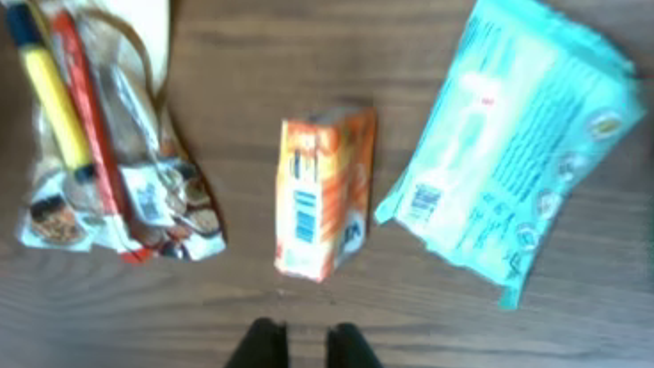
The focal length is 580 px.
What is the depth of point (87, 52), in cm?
33.5
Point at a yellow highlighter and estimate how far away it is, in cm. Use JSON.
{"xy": [54, 96], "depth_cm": 33.6}
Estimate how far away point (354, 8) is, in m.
0.281
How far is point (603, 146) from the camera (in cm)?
21.1
